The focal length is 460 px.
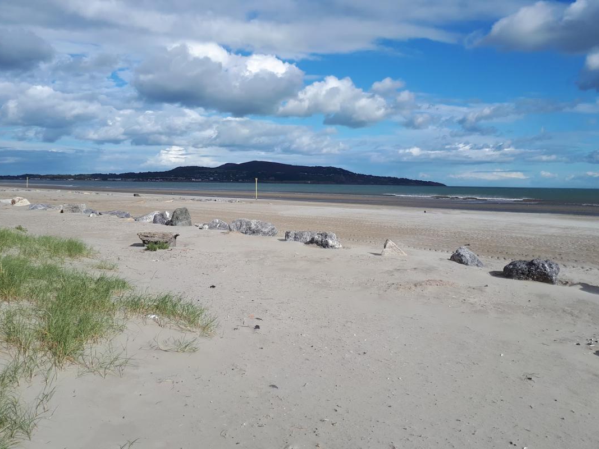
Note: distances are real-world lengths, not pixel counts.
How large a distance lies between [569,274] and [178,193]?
50.9 meters

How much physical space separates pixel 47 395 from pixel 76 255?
546 centimetres

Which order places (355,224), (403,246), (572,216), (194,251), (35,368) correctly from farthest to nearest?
1. (572,216)
2. (355,224)
3. (403,246)
4. (194,251)
5. (35,368)

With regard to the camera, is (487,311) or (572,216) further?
(572,216)

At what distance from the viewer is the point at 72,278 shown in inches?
230

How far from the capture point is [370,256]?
1059cm

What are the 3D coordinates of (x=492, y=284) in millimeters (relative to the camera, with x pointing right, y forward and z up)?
(3443, 8321, -1070)

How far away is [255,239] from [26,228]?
6.59 m

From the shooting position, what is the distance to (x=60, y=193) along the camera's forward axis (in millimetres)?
46096

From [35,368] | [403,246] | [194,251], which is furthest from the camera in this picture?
[403,246]

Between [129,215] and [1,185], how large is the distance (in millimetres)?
69814

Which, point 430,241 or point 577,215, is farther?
point 577,215

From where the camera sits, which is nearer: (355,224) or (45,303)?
(45,303)

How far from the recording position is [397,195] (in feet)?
216

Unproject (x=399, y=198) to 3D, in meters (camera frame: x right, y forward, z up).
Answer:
(11.74, 54.27, 3.05)

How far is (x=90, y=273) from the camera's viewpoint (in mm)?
7010

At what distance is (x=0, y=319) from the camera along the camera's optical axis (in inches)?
165

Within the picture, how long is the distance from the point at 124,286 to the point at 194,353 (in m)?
2.10

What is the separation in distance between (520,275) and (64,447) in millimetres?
8382

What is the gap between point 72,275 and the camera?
236 inches

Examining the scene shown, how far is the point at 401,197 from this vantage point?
184 feet

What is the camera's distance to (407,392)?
4.03m

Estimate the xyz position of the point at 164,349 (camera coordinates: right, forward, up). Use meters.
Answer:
(-1.30, 4.45, -1.20)
